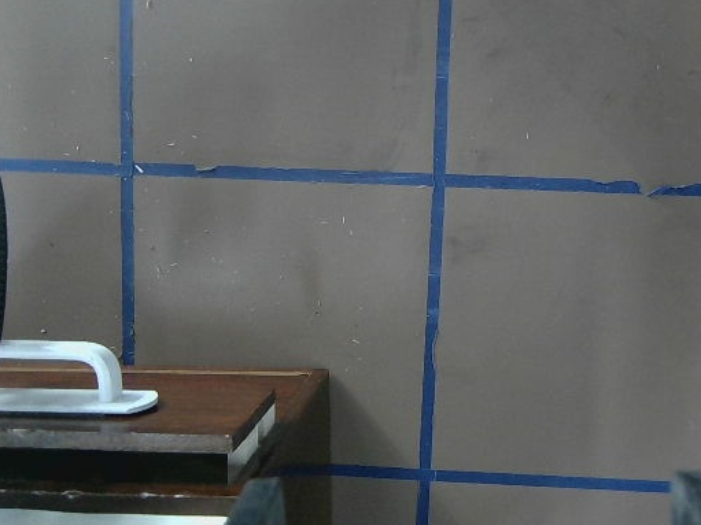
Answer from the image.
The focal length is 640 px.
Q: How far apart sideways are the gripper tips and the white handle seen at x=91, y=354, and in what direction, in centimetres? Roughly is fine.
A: left: 21
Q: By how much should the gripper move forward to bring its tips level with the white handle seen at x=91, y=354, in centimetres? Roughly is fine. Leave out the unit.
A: 21
